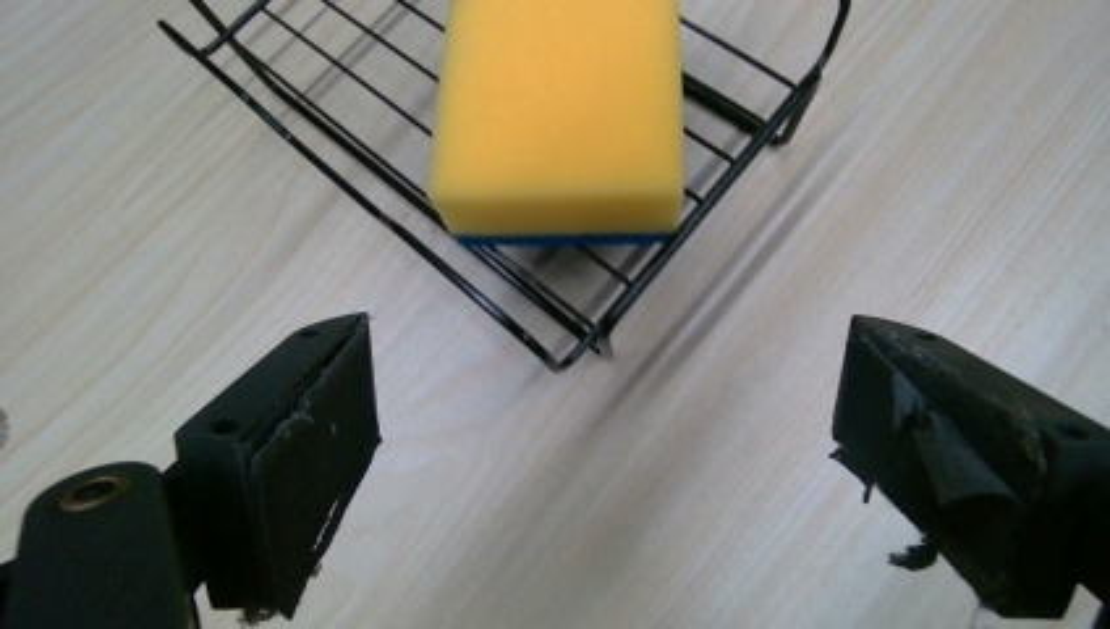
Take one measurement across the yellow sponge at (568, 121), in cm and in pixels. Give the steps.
True size ≈ 6.7 cm
Endpoints: (435, 121), (681, 121)
Apparent size = 681 - 435 = 246 px
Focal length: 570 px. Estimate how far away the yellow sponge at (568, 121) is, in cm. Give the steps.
Depth = focal length × true size / apparent size = 570 × 6.7 / 246 = 15.5 cm
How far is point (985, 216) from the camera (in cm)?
19.9
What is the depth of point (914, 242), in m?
0.20
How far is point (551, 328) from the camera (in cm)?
20.8
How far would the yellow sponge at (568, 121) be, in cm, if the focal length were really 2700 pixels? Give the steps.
Depth = focal length × true size / apparent size = 2700 × 6.7 / 246 = 73.5 cm
